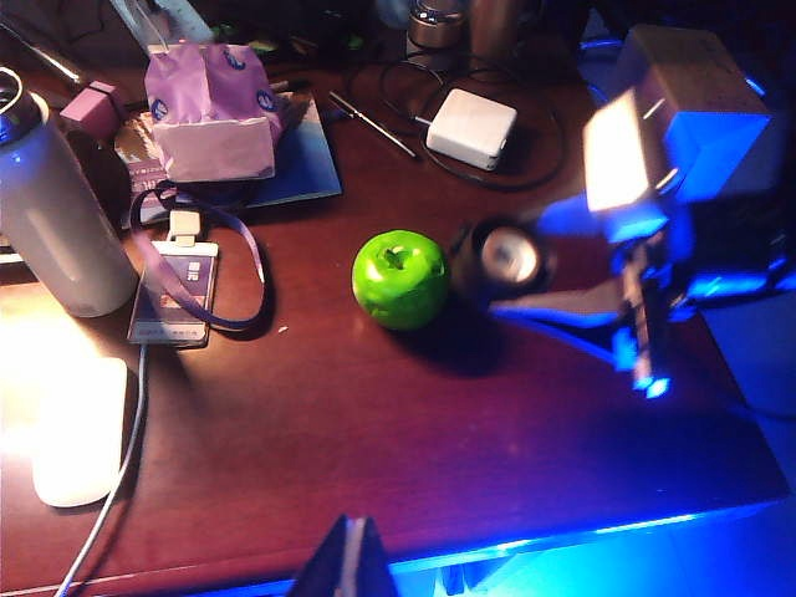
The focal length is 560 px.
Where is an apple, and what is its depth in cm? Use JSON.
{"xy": [401, 279], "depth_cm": 43.7}
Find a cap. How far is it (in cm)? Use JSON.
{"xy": [500, 256], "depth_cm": 35.3}
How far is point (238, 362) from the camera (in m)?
0.463
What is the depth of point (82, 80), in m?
0.616
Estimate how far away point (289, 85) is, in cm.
65.2
